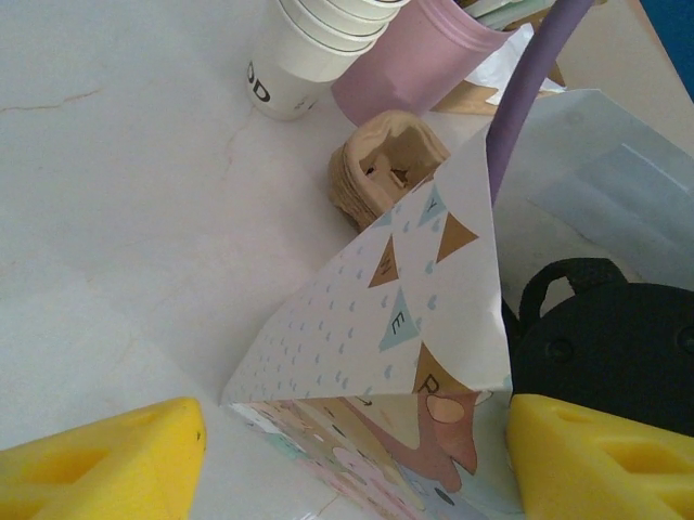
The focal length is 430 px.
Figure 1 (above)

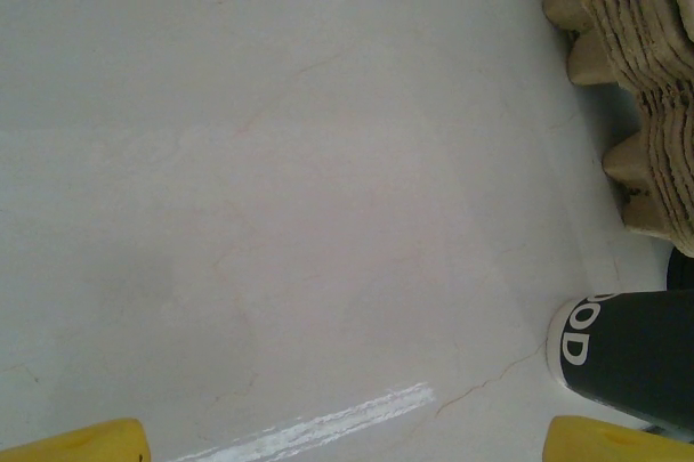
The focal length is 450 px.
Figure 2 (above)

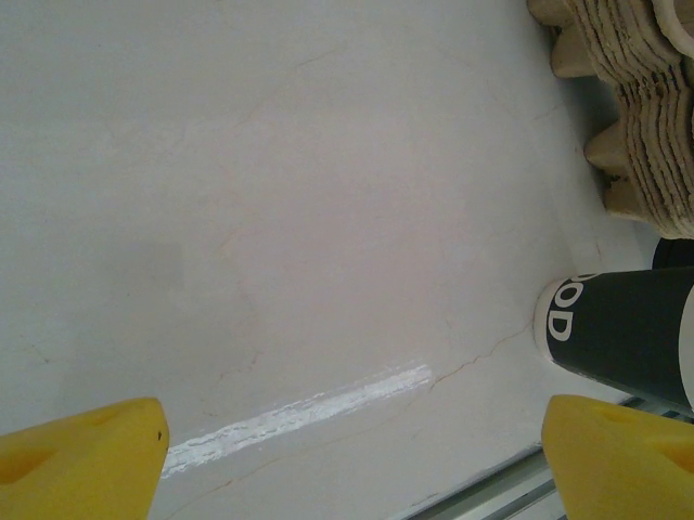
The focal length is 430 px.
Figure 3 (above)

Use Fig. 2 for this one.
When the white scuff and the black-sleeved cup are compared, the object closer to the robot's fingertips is the white scuff.
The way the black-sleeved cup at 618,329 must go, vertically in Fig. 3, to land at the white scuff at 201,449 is down.
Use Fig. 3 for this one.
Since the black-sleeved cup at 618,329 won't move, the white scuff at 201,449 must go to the right in the image to meet it.
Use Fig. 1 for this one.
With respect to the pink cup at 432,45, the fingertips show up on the left side of the frame.
